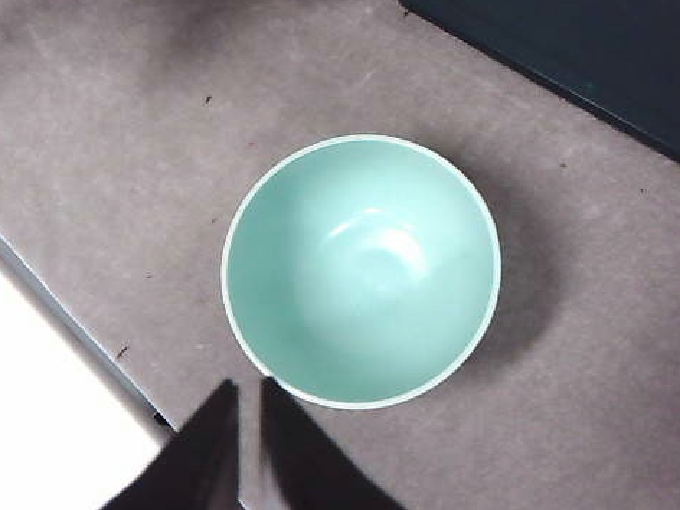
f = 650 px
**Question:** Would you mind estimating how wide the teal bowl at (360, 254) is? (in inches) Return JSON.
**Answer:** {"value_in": 4.7}

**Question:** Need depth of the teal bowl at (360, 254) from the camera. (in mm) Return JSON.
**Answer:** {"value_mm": 334}

